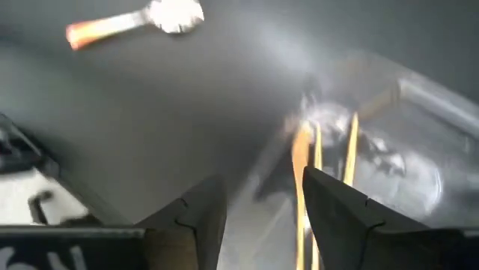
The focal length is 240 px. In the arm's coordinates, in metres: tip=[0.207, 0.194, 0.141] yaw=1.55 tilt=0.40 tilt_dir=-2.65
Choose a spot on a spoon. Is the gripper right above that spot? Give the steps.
Spoon: at (175, 15)
Going straight down, the gripper lands at: (282, 152)
Error right in the image ≈ -0.120 m
Error up in the image ≈ 0.153 m
Image right, in the arm's axes = (cos(yaw), sin(yaw)) = (cos(1.55), sin(1.55)) = (0.021, 1.000)
Image up, in the arm's axes = (-sin(yaw), cos(yaw)) = (-1.000, 0.021)
Move = error right · image right + error up · image up = -0.120 · (0.021, 1.000) + 0.153 · (-1.000, 0.021) = (-0.156, -0.117) m
New position = tip + move = (0.207, 0.194) + (-0.156, -0.117) = (0.051, 0.077) m
Length of the move = √((-0.156)² + (-0.117)²) = 0.195 m
Lined up (within 0.02 m)? 0.195 ≥ 0.02, so no
